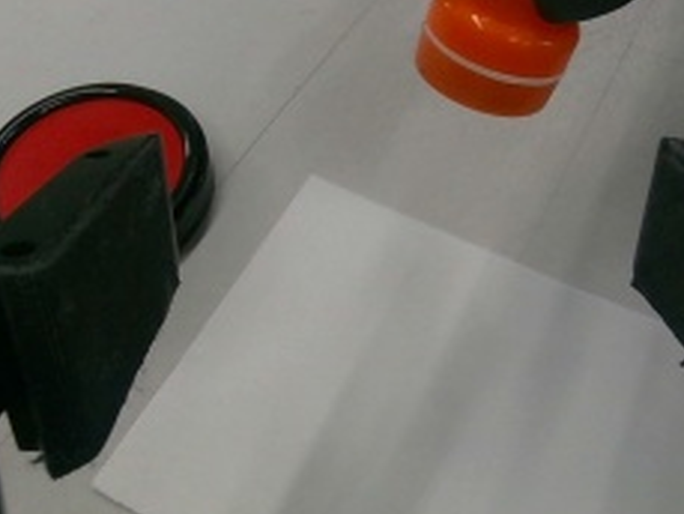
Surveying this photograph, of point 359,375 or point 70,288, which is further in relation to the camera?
point 359,375

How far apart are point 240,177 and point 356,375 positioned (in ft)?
0.243

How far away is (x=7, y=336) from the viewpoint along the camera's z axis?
70 mm

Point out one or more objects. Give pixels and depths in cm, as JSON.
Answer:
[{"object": "white sheet", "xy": [449, 401], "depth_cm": 16.5}]

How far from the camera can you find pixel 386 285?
0.183 m

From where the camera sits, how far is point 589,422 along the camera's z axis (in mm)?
161

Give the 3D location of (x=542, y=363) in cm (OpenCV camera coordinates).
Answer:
(5.3, 2.8, 16.9)

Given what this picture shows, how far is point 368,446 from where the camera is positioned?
0.527 feet

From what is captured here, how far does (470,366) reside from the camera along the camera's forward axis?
170mm

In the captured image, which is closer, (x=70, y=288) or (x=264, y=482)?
(x=70, y=288)

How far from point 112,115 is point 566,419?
0.521ft

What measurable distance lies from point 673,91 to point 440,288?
0.370 feet

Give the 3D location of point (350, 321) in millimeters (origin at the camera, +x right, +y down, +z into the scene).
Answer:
(3, 17, 178)

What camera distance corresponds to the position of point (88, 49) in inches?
9.26

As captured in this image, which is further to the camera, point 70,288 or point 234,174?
point 234,174

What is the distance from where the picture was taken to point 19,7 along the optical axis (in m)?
0.249

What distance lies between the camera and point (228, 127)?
0.704 ft
